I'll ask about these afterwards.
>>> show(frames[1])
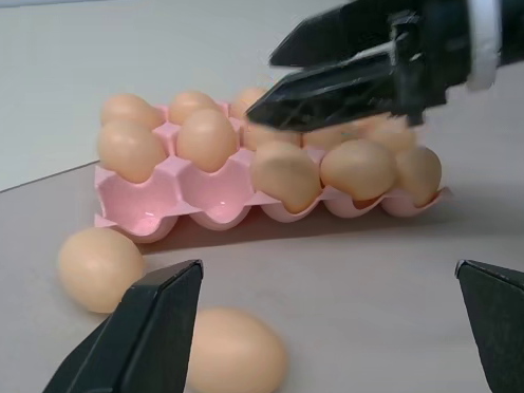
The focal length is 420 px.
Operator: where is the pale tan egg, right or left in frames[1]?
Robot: Left.
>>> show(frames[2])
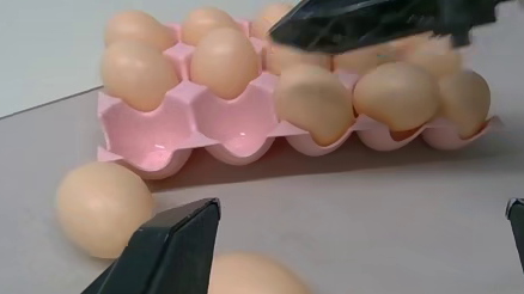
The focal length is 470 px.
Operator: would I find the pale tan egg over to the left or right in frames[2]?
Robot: Left.
